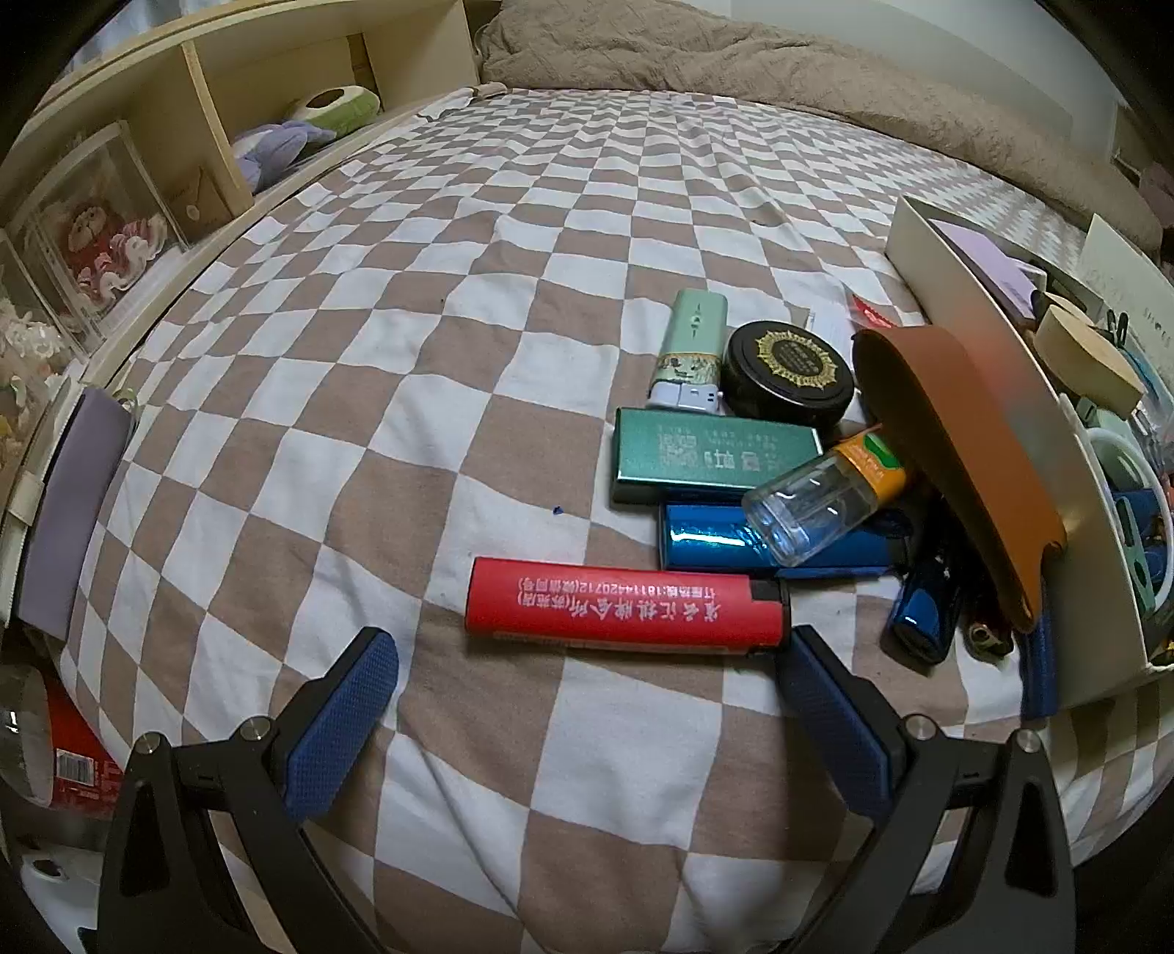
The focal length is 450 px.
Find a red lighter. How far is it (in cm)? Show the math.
Position in the image: (601, 607)
Edge pixels: (625, 649), (631, 570)
Size in pixels = √((631 - 625)² + (649 - 570)²) = 79 px
Actual size ≈ 1.8 cm
Depth = focal length · actual size / size in pixels = 450 · 1.8 / 79 = 10.3 cm
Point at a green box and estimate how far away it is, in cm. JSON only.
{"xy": [666, 455], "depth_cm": 12.4}
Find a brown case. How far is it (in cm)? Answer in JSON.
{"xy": [919, 379], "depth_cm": 10.4}
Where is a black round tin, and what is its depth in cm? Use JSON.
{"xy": [780, 372], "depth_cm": 13.5}
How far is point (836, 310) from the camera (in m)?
0.185
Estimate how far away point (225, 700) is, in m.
0.093
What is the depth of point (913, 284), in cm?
20.1
